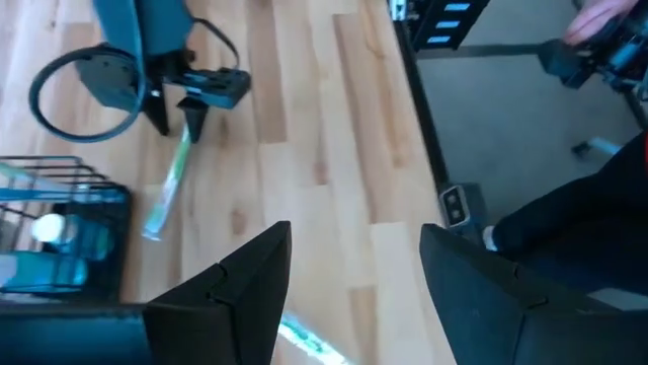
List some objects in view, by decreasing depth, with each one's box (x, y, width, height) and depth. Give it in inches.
- teal bottle: [3, 251, 85, 42], 11.4 in
- blue bottle with white cap: [31, 214, 83, 47], 11.3 in
- black wire basket: [0, 156, 133, 146], 10.7 in

